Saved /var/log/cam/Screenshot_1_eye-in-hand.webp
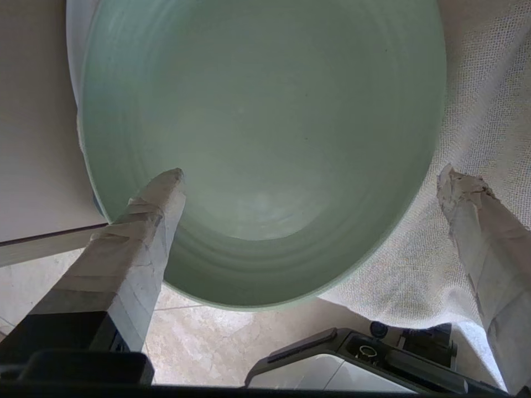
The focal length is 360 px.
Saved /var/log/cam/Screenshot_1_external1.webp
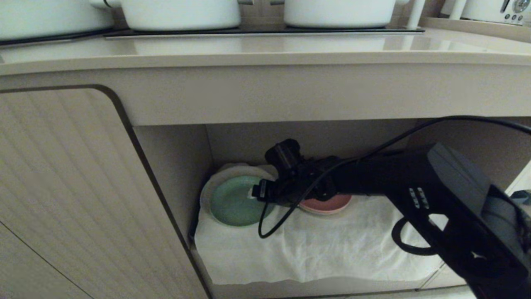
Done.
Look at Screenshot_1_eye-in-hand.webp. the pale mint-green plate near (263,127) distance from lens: 17.6 cm
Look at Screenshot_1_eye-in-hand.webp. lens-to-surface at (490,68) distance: 12.2 cm
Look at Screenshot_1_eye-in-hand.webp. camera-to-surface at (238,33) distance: 17.6 cm
